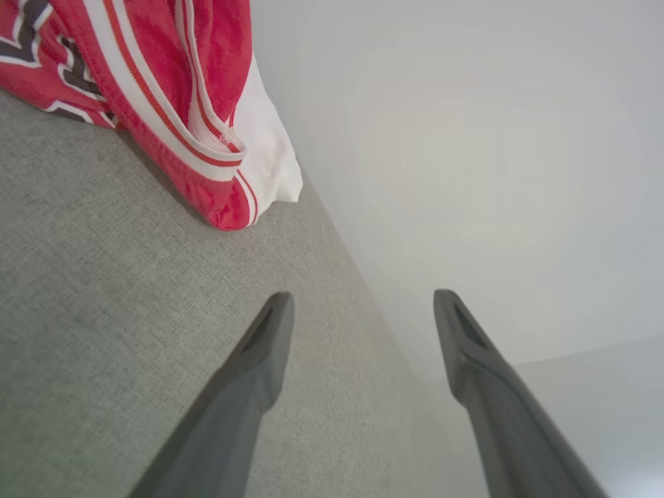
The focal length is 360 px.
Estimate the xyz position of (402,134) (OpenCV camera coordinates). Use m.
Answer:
(0.103, -0.170, 0.515)

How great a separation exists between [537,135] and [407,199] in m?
0.21

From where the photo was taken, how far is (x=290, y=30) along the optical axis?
18.35 inches

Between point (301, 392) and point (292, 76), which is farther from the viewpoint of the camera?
point (292, 76)

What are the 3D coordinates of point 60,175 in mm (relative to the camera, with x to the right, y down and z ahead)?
(-115, -31, 158)

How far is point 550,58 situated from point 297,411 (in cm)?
50.2

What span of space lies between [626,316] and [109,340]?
0.79 metres

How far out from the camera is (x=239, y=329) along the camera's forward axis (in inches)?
8.58

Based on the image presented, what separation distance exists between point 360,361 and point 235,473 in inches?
11.86

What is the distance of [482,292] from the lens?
657 mm

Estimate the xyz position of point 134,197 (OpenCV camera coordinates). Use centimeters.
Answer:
(-9.8, -2.6, 18.5)

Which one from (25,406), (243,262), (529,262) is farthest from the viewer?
(529,262)

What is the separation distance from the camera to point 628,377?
0.69m

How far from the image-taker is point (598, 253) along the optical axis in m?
0.55

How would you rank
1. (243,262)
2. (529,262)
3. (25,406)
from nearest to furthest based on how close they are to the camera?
(25,406) < (243,262) < (529,262)

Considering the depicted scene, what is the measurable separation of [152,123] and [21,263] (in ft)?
0.26

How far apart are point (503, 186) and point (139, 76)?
50.8cm

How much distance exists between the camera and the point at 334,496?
0.829 feet

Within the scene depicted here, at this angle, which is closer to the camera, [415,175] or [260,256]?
[260,256]

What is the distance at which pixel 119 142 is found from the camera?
18.7 centimetres

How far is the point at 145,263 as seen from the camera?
0.589ft

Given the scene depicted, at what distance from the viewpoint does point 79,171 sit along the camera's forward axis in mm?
165

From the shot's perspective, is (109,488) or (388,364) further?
(388,364)
